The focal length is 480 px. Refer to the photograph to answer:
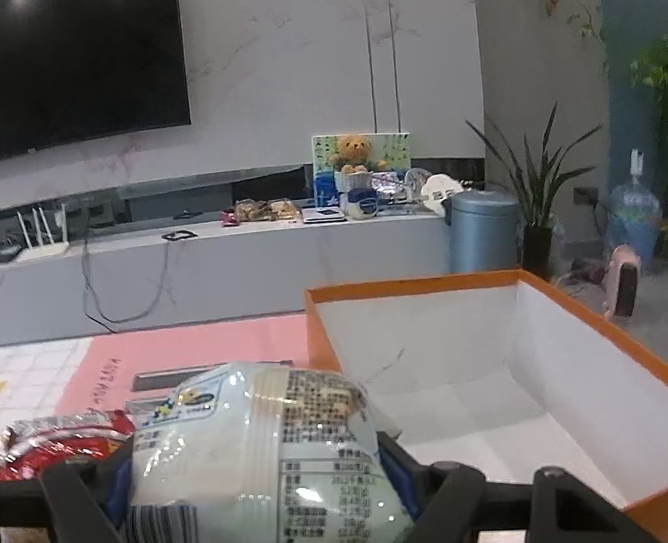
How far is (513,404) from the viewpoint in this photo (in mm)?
411

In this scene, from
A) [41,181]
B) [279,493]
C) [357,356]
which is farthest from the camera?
[41,181]

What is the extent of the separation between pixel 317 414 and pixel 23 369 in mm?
581

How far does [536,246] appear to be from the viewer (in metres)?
1.847

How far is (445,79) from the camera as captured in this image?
1.823 m

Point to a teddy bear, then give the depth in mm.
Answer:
(353,153), 1740 mm

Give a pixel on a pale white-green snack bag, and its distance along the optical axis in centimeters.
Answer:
(259,459), 8.3 centimeters

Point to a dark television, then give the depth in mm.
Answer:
(41,63), 1395 mm

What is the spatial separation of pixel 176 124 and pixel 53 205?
0.584 m

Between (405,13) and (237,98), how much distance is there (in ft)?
2.437

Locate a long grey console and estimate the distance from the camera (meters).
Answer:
(155, 271), 1.545 meters

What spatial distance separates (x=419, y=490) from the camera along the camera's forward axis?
8.9cm

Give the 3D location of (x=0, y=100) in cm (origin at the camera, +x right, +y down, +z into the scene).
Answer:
(-117.6, -66.8, 139.4)

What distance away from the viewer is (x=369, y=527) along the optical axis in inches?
3.08

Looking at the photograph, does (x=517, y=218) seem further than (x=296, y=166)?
No

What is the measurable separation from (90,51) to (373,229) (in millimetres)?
1178

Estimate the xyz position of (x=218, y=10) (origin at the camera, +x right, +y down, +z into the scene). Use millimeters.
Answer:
(-386, -972, 1568)

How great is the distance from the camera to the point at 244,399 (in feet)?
0.312

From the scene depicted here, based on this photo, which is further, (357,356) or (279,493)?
(357,356)

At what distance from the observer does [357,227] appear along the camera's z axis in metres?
1.645

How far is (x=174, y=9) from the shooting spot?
145.2 cm
